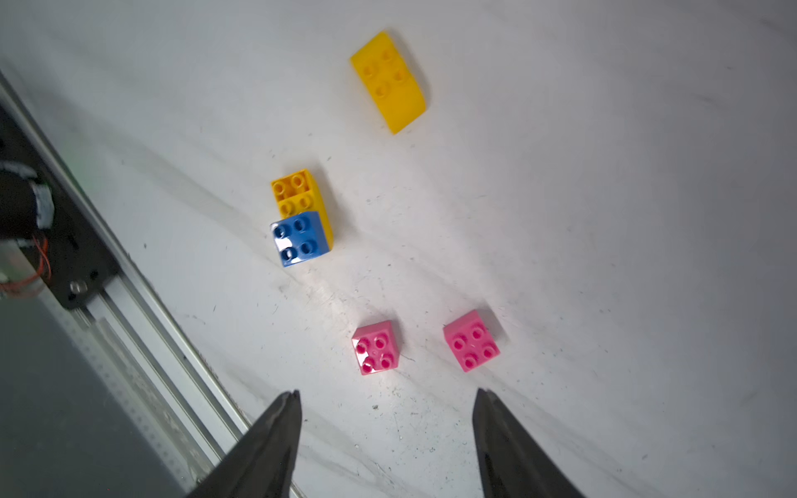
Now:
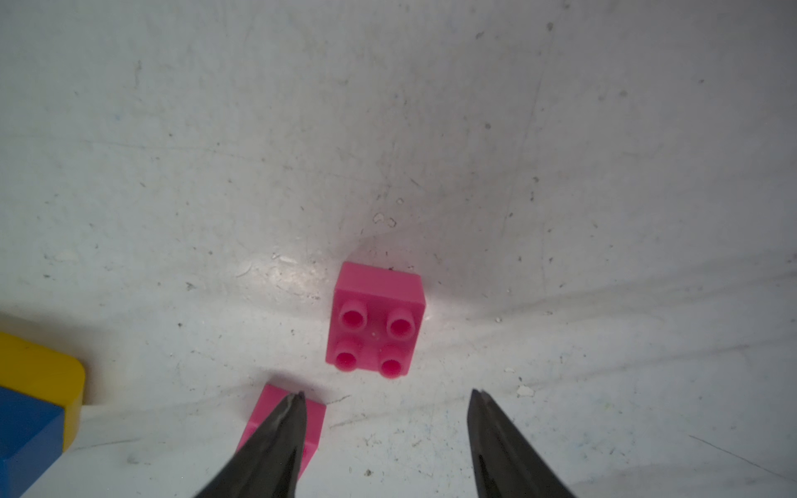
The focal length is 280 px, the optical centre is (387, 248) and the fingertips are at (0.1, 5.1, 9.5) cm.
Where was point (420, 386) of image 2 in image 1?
[446, 385]
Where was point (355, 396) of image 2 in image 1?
[415, 364]
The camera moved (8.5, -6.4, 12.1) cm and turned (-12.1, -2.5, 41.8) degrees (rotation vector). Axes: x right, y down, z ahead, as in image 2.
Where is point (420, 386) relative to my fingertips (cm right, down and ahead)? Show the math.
In image 1: (446, 385)
Lens distortion: small
Corrected for the turn = (446, 385) rotated by (12.1, 2.5, -41.8) degrees = (508, 251)
Parallax in y = 251 − 386 = -135 px
Pixels from centre = 251 − 248 = 3 px
Depth = (focal length × move down − pixels from centre × move ahead) ÷ parallax = (280 × (-6.4) − 3 × 12.1) ÷ (-135) = (-1792 − 36.3) ÷ (-135) = -1828.3 ÷ (-135) = 13.5 cm
Right of the camera ≈ 1.6 cm
Down from the camera ≈ 6.2 cm
From the fingertips = (right, down, depth) − fingertips = (1.6, 6.2, 13.5) − (0.1, 5.1, 9.5) = (1.5, 1.1, 4.0) cm
Between the fingers? no
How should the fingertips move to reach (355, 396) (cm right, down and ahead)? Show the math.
In image 1: (415, 364)
Lens distortion: small
Corrected for the turn = (415, 364) rotated by (12.1, 2.5, -41.8) degrees = (472, 256)
Parallax in y = 256 − 396 = -140 px
Pixels from centre = 256 − 248 = 8 px
Depth = (focal length × move down − pixels from centre × move ahead) ÷ parallax = (280 × (-6.4) − 8 × 12.1) ÷ (-140) = (-1792 − 96.8) ÷ (-140) = -1888.8 ÷ (-140) = 13.5 cm
Right of the camera ≈ -1.5 cm
Down from the camera ≈ 6.6 cm
From the fingertips = (right, down, depth) − fingertips = (-1.5, 6.6, 13.5) − (0.1, 5.1, 9.5) = (-1.6, 1.5, 4.0) cm
Between the fingers? no
